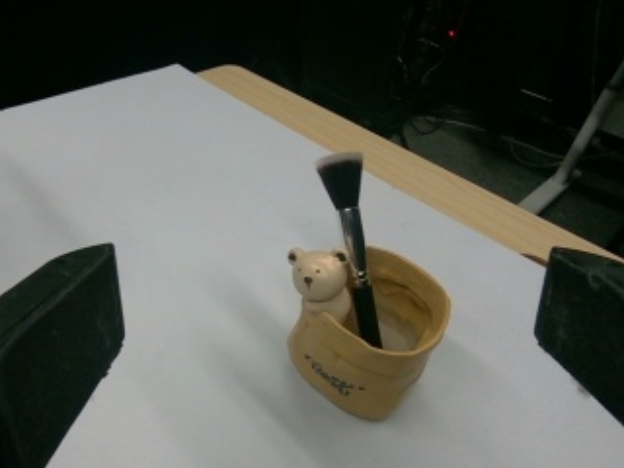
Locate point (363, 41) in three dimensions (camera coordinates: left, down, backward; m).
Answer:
(-0.191, -0.717, -1.588)

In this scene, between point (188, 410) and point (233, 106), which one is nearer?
point (188, 410)

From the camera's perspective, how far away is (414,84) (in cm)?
185.7

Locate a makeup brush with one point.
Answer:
(350, 238)

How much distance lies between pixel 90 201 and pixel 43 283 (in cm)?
35.6

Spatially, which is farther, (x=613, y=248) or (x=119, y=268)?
(x=613, y=248)

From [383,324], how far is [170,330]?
0.480ft

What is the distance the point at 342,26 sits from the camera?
1.530 meters

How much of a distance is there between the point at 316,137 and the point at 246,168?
127mm

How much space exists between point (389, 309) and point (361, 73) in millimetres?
1545

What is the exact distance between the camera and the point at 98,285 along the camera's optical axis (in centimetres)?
7.4

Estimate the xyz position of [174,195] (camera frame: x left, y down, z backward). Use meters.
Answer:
(0.131, -0.036, -0.397)

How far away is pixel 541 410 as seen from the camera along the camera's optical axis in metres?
0.272

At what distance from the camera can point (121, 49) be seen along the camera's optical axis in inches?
36.53

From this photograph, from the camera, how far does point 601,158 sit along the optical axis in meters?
1.770

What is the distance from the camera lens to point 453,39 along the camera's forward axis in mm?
1817

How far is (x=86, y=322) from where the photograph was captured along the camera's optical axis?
70 millimetres

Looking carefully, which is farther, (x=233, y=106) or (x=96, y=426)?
(x=233, y=106)
